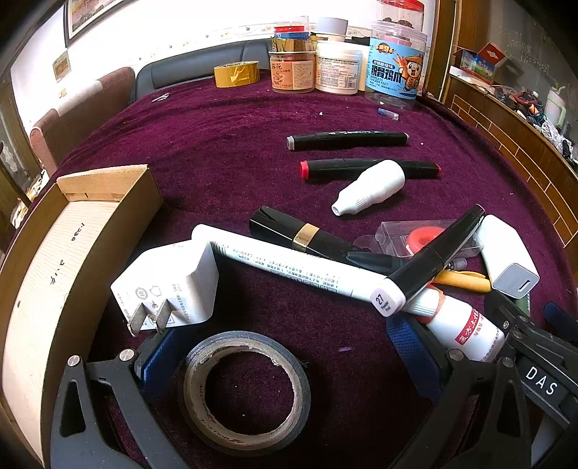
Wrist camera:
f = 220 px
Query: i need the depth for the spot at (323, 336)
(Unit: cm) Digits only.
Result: 10.5
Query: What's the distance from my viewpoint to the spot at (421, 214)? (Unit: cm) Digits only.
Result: 15.3
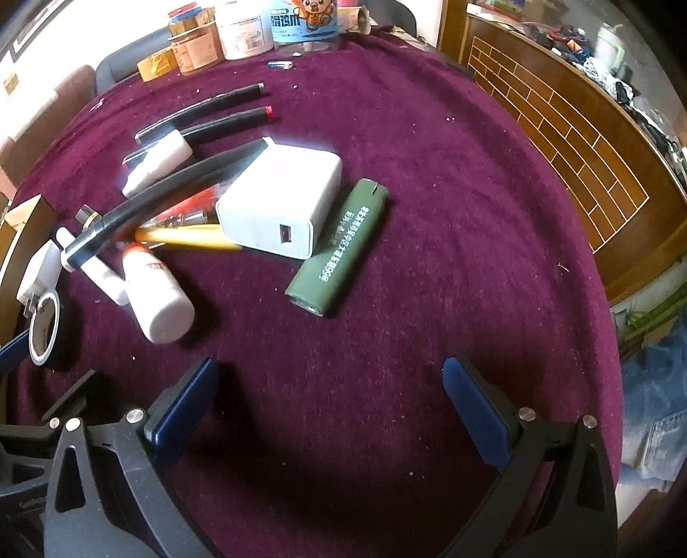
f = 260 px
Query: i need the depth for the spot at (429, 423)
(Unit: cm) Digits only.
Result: 9.6
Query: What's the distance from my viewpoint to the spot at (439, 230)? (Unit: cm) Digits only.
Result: 13.7
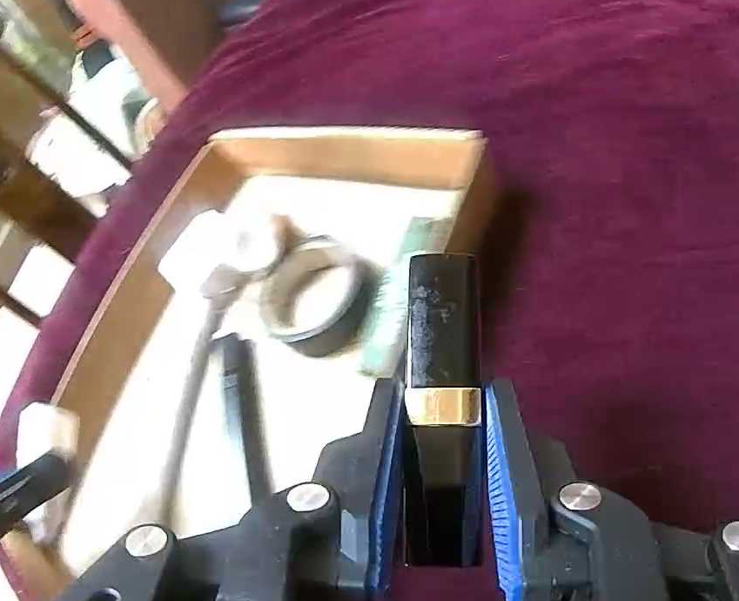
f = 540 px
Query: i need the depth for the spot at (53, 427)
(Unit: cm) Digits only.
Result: 21.6
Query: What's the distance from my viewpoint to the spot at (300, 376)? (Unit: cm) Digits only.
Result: 24.6
